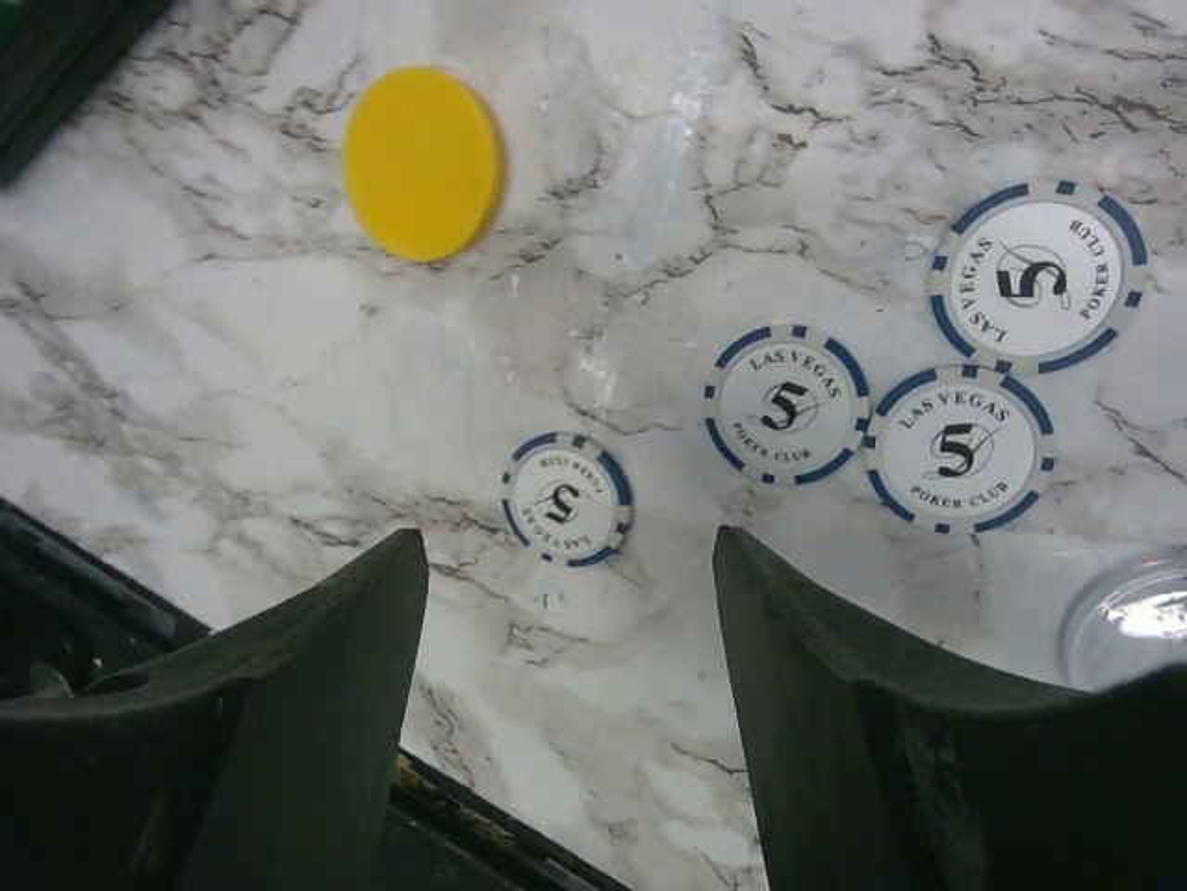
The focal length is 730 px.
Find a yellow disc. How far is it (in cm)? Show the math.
Location: (421, 156)
Edges: (422, 67), (422, 260)
Apparent size = 260 − 67 = 193 px
True size ≈ 5.0 cm
Distance from the camera = focal length × true size / apparent size = 730 × 5.0 / 193 = 18.9 cm
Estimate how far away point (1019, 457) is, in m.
0.16
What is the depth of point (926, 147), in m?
0.16
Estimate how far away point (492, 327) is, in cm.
20.7
